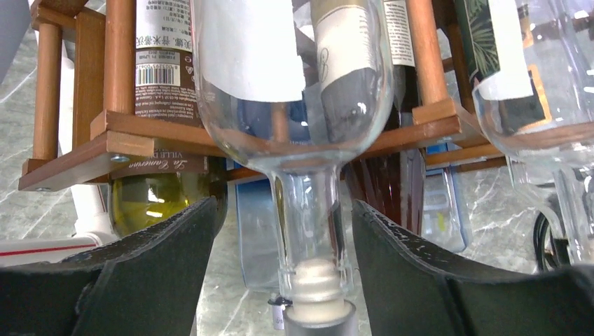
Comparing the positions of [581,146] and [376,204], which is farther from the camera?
[376,204]

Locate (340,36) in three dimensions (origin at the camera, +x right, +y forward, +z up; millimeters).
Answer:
(19, 125, 55)

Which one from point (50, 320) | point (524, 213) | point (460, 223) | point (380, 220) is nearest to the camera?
point (50, 320)

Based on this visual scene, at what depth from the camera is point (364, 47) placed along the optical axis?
12.8cm

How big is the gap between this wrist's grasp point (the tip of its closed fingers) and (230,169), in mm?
92

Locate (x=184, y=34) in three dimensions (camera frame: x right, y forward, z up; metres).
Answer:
(-0.072, 0.193, 0.087)

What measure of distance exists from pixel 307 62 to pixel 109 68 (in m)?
0.089

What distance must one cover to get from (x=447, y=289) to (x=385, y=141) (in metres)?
0.113

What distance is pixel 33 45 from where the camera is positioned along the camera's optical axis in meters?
0.362

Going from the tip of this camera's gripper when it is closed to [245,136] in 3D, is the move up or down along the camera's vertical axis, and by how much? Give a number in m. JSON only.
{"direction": "up", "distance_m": 0.032}

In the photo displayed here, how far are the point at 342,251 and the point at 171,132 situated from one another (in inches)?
3.83

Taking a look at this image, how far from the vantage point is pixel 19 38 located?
14.23 inches

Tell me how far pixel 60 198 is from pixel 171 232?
0.325m

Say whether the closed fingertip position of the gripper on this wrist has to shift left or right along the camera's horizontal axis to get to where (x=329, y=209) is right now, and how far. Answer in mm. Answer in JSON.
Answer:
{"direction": "right", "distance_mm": 21}

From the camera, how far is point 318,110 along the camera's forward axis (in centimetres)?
12.6

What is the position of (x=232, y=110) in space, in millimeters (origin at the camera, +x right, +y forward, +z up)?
(-27, 128, 25)

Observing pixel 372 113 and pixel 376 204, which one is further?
pixel 376 204

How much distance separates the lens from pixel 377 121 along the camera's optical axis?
5.37 inches

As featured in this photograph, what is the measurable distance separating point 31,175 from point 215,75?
139mm

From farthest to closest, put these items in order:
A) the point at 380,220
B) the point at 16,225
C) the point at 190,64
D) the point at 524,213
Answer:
the point at 524,213 → the point at 16,225 → the point at 190,64 → the point at 380,220

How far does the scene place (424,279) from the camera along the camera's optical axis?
0.216ft

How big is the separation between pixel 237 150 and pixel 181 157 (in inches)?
2.34

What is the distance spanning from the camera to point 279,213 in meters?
0.141

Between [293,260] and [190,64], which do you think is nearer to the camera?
[293,260]

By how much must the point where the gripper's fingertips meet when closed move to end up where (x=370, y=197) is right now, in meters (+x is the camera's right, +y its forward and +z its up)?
(0.060, 0.072, -0.003)

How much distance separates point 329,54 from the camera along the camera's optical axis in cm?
12.5

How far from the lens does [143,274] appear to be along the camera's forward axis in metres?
0.077
